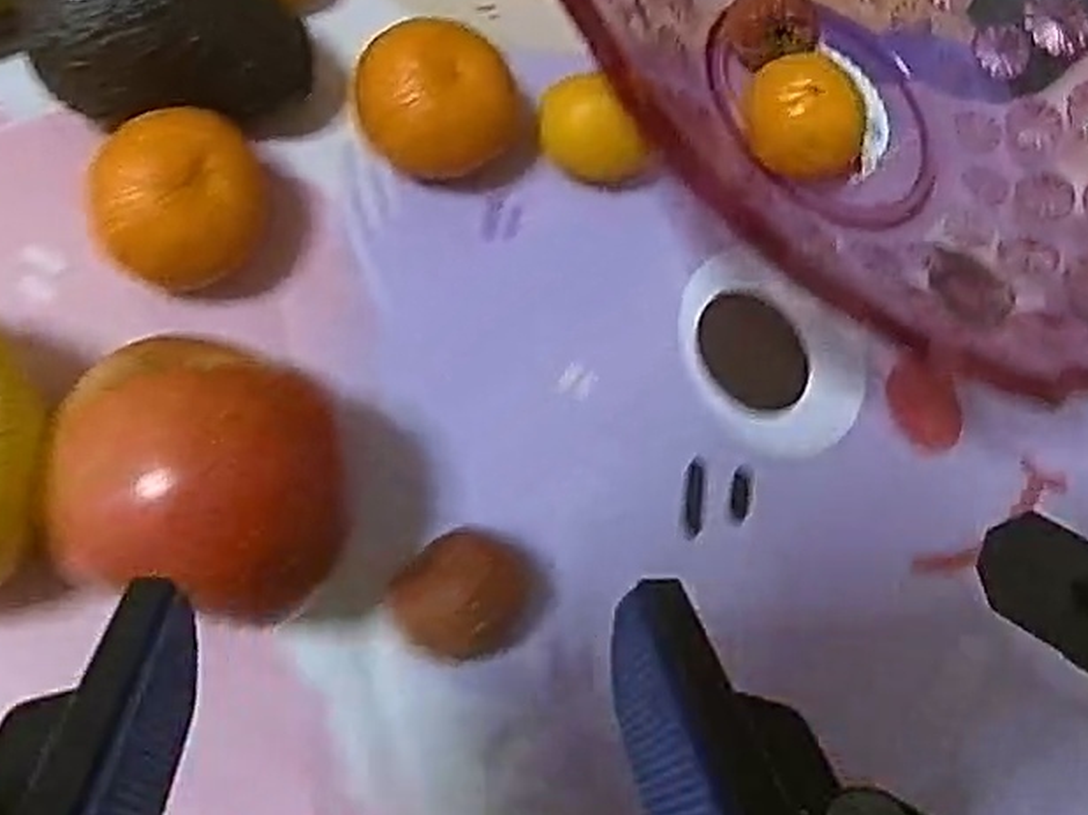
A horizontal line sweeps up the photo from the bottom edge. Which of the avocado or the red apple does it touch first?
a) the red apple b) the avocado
a)
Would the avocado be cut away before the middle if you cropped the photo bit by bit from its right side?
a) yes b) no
b)
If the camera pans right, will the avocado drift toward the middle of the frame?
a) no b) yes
a)
